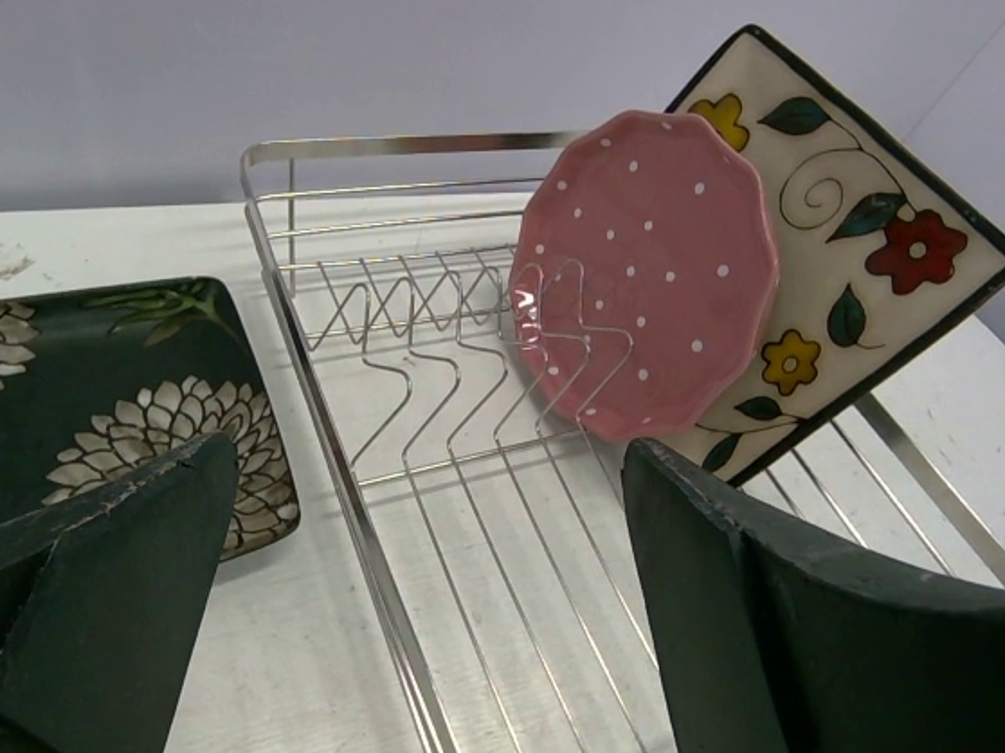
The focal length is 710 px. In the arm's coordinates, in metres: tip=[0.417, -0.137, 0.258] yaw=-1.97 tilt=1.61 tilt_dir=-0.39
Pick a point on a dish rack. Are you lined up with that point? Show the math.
Dish rack: at (514, 625)
Going straight down, the gripper lands at: (310, 747)
Error right in the image ≈ 0.102 m
Error up in the image ≈ 0.067 m
Image right, in the arm's axes = (cos(yaw), sin(yaw)) = (cos(-1.97), sin(-1.97)) = (-0.389, -0.921)
Image up, in the arm's axes = (-sin(yaw), cos(yaw)) = (0.921, -0.389)
Move = error right × image right + error up × image up = 0.102 × (-0.389, -0.921) + 0.067 × (0.921, -0.389) = (0.022, -0.120) m
Target = tip + move = (0.417, -0.137) + (0.022, -0.120) = (0.439, -0.257) m
Length of the move = √(0.022² + (-0.120)²) = 0.122 m
Lined up (within 0.02 m)? 0.122 ≥ 0.02, so no
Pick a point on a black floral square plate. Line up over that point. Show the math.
Black floral square plate: at (26, 402)
Going straight down, the gripper lands at: (310, 747)
Error right in the image ≈ -0.180 m
Error up in the image ≈ 0.157 m
Image right, in the arm's axes = (cos(yaw), sin(yaw)) = (cos(-1.97), sin(-1.97)) = (-0.389, -0.921)
Image up, in the arm's axes = (-sin(yaw), cos(yaw)) = (0.921, -0.389)
Move = error right × image right + error up × image up = -0.180 × (-0.389, -0.921) + 0.157 × (0.921, -0.389) = (0.215, 0.105) m
Target = tip + move = (0.417, -0.137) + (0.215, 0.105) = (0.632, -0.032) m
Length of the move = √(0.215² + 0.105²) = 0.239 m
Lined up before the move (within 0.02 m)? 0.239 ≥ 0.02, so no
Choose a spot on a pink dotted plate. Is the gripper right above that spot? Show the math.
Pink dotted plate: at (642, 276)
Going straight down, the gripper lands at: (310, 747)
Error right in the image ≈ 0.153 m
Error up in the image ≈ 0.237 m
Image right, in the arm's axes = (cos(yaw), sin(yaw)) = (cos(-1.97), sin(-1.97)) = (-0.389, -0.921)
Image up, in the arm's axes = (-sin(yaw), cos(yaw)) = (0.921, -0.389)
Move = error right × image right + error up × image up = 0.153 × (-0.389, -0.921) + 0.237 × (0.921, -0.389) = (0.159, -0.233) m
Target = tip + move = (0.417, -0.137) + (0.159, -0.233) = (0.576, -0.370) m
Length of the move = √(0.159² + (-0.233)²) = 0.282 m
Lined up (within 0.02 m)? 0.282 ≥ 0.02, so no
